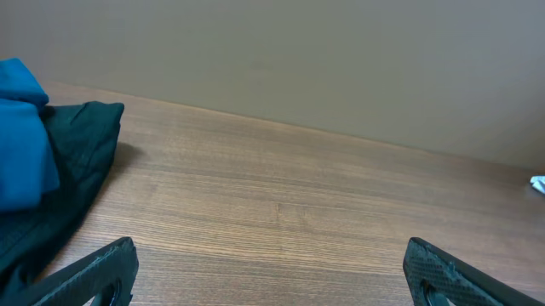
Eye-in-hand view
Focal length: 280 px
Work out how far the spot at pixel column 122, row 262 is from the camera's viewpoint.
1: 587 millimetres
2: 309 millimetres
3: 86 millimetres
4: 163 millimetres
3: 86 millimetres
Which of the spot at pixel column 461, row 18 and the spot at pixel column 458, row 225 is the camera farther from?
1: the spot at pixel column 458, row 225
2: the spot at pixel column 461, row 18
2: the spot at pixel column 461, row 18
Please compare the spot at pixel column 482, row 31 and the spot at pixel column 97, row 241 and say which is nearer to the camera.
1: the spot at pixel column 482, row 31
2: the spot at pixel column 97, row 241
2: the spot at pixel column 97, row 241
